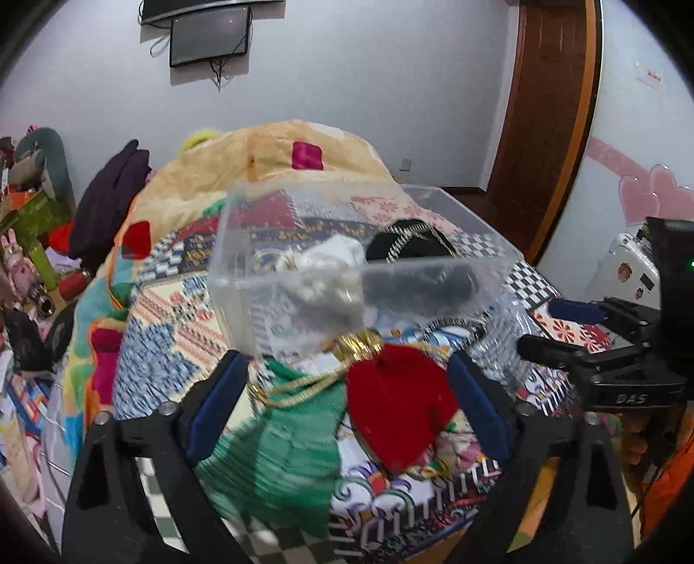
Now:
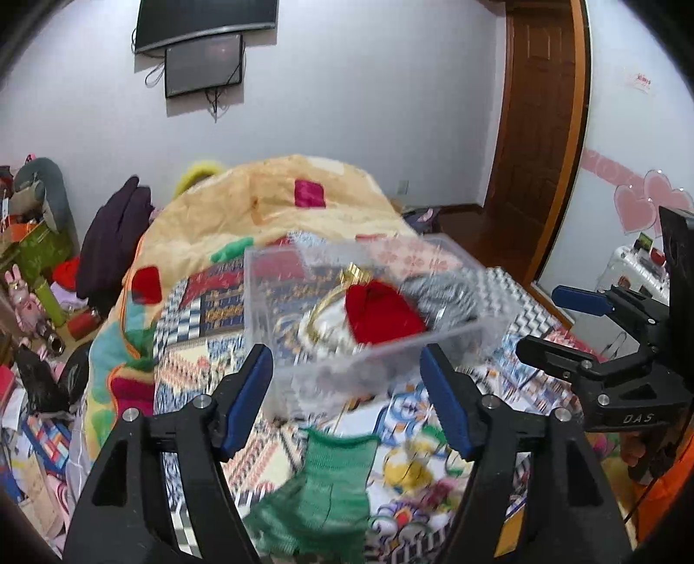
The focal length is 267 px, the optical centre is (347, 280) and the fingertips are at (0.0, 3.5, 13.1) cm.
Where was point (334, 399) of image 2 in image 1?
[308, 339]
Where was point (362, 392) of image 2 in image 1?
[340, 333]
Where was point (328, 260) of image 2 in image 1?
[320, 212]
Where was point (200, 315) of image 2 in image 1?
[181, 256]
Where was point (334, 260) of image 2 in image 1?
[326, 213]
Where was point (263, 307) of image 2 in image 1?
[244, 244]
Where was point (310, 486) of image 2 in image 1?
[270, 429]
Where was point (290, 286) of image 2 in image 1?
[276, 231]
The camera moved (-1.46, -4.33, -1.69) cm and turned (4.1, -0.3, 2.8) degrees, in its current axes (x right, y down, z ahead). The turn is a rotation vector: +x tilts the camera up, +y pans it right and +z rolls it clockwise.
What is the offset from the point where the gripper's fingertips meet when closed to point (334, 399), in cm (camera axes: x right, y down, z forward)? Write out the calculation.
Match in image 1: (308, 339)
Lens distortion: too large to triangulate
Depth: about 20.7 cm
Right of the camera: about -1.1 cm
Down from the camera: about 9.9 cm
Offset = (right, down, depth) - fingertips = (-1.1, 9.9, 20.7) - (0.0, 3.5, 13.1) = (-1.1, 6.4, 7.6) cm
Would closing now pinch that exact spot? no
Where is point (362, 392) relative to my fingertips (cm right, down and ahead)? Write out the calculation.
Match in image 1: (340, 333)
Lens distortion: too large to triangulate
Depth: about 21.7 cm
Right of the camera: about 1.3 cm
Down from the camera: about 9.7 cm
Offset = (right, down, depth) - fingertips = (1.3, 9.7, 21.7) - (0.0, 3.5, 13.1) = (1.3, 6.2, 8.6) cm
Would closing now pinch that exact spot? no
